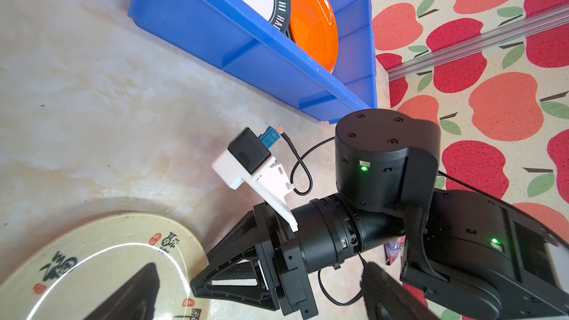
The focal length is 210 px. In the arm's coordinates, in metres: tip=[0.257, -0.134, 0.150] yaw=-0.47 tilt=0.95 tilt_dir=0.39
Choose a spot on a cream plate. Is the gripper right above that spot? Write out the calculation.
Cream plate: pixel (64, 282)
Going straight down, the gripper lands at: (159, 234)
Gap right in the picture: about -0.059 m
Gap up in the picture: about -0.025 m
Picture right, in the arm's axes = (cos(yaw), sin(yaw)) = (cos(-0.47), sin(-0.47)) = (0.892, -0.453)
Picture up, in the arm's axes = (-sin(yaw), cos(yaw)) = (0.453, 0.892)
Move = gap right * picture right + gap up * picture up = -0.059 * (0.892, -0.453) + (-0.025) * (0.453, 0.892) = (-0.064, 0.004) m
New position = tip + move = (0.257, -0.134) + (-0.064, 0.004) = (0.193, -0.130) m
Distance to move = sqrt((-0.064)^2 + 0.004^2) = 0.064 m
Lined up (within 0.02 m)? 0.064 >= 0.02, so no
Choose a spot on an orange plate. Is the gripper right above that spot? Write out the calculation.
Orange plate: pixel (313, 25)
Going straight down, the gripper lands at: (159, 234)
Gap right in the picture: about 0.232 m
Gap up in the picture: about 0.318 m
Picture right, in the arm's axes = (cos(yaw), sin(yaw)) = (cos(-0.47), sin(-0.47)) = (0.892, -0.453)
Picture up, in the arm's axes = (-sin(yaw), cos(yaw)) = (0.453, 0.892)
Move = gap right * picture right + gap up * picture up = 0.232 * (0.892, -0.453) + 0.318 * (0.453, 0.892) = (0.351, 0.179) m
New position = tip + move = (0.257, -0.134) + (0.351, 0.179) = (0.608, 0.045) m
Distance to move = sqrt(0.351^2 + 0.179^2) = 0.394 m
Lined up (within 0.02 m)? 0.394 >= 0.02, so no
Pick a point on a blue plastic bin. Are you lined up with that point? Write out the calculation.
Blue plastic bin: pixel (184, 7)
Going straight down, the gripper lands at: (159, 234)
Gap right in the picture: about -0.014 m, after correcting for the viewing angle (in raw pixels, the point is right of the landing spot)
Gap up in the picture: about 0.173 m
Picture right, in the arm's axes = (cos(yaw), sin(yaw)) = (cos(-0.47), sin(-0.47)) = (0.892, -0.453)
Picture up, in the arm's axes = (-sin(yaw), cos(yaw)) = (0.453, 0.892)
Move = gap right * picture right + gap up * picture up = -0.014 * (0.892, -0.453) + 0.173 * (0.453, 0.892) = (0.066, 0.161) m
New position = tip + move = (0.257, -0.134) + (0.066, 0.161) = (0.323, 0.027) m
Distance to move = sqrt(0.066^2 + 0.161^2) = 0.174 m
Lined up (within 0.02 m)? 0.174 >= 0.02, so no
